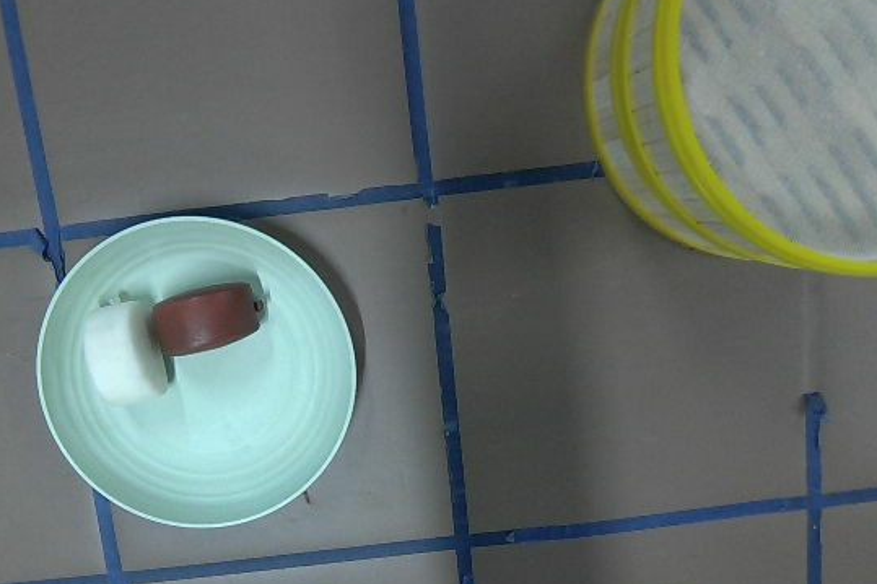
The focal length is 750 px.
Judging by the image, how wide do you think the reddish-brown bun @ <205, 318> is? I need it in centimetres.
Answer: Approximately 3.5 centimetres.
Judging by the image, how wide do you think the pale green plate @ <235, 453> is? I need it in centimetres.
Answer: Approximately 20.1 centimetres.
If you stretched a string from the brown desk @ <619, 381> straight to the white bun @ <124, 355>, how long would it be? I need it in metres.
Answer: Roughly 0.318 metres.
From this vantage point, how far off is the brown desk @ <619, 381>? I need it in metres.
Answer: 0.500 metres.
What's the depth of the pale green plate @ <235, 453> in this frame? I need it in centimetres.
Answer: The camera is 50.6 centimetres from the pale green plate @ <235, 453>.
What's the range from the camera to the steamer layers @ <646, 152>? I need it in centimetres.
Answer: It's 39.3 centimetres away.
